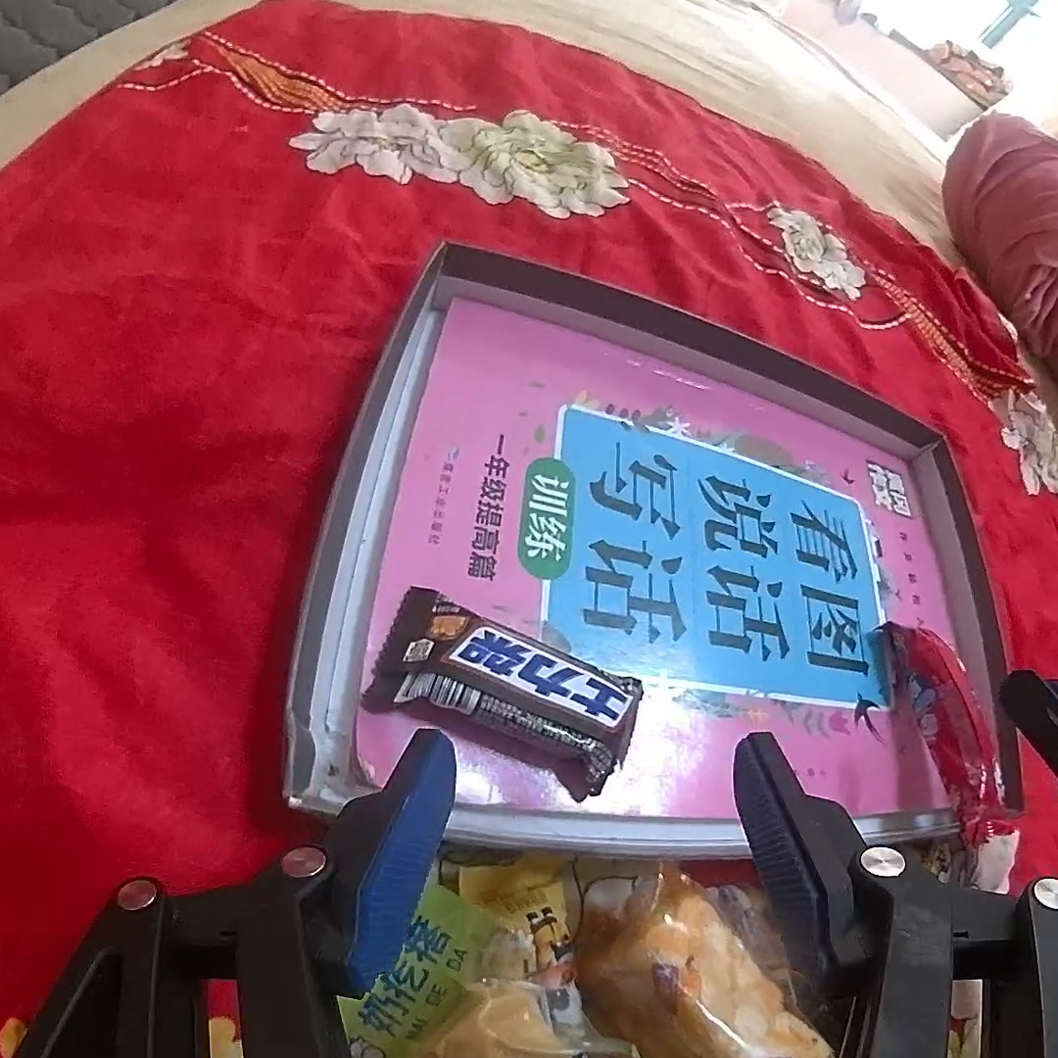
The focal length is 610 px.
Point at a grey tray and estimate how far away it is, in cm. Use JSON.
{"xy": [338, 543], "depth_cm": 16.9}
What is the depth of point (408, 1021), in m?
0.123
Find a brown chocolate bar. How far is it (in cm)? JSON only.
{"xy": [504, 689], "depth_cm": 16.9}
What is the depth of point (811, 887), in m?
0.074
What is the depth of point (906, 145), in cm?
80.2
